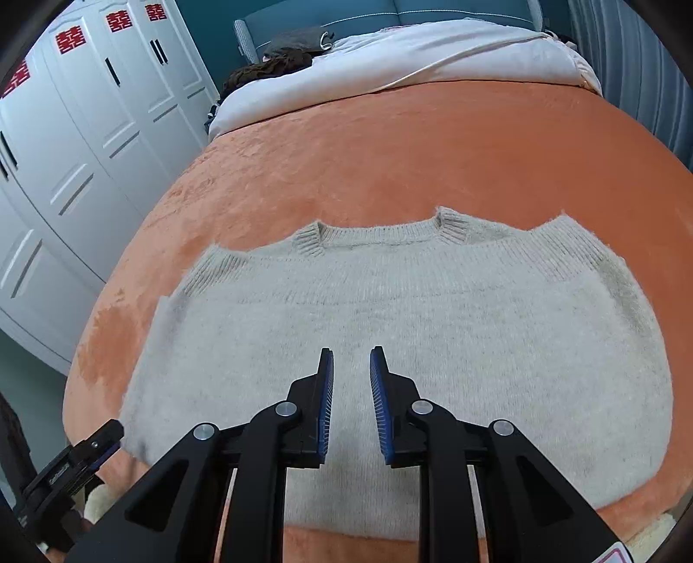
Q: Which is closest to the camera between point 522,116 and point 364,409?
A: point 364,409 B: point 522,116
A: A
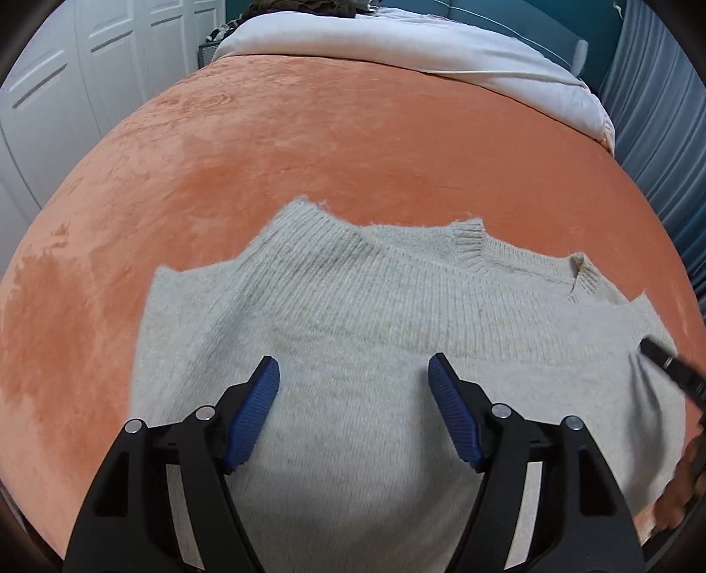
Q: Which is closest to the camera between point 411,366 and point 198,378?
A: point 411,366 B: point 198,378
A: B
